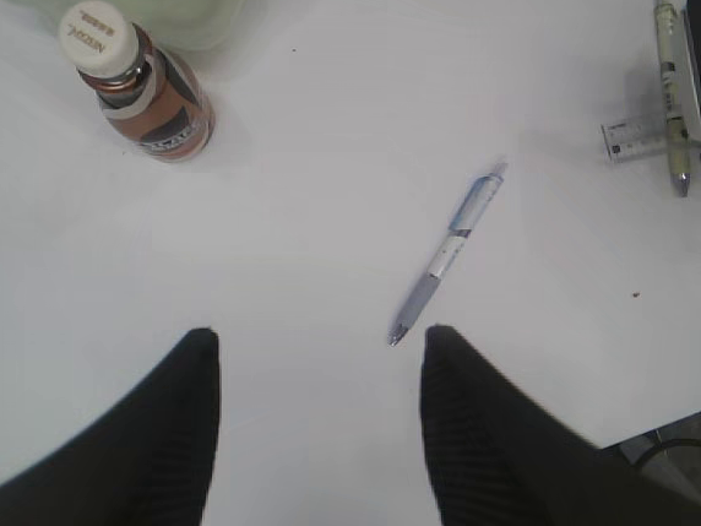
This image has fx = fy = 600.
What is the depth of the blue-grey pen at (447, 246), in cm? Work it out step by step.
Actual size ≈ 14.9 cm
Opposite edges: (389, 342), (500, 162)
Size in the image = sqrt((500 - 389)^2 + (342 - 162)^2) = 211 px
Depth = focal length * actual size / size in the image = 600 * 14.9 / 211 = 42.4 cm
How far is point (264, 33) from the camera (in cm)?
43.9
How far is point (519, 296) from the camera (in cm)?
41.9
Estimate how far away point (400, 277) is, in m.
0.421
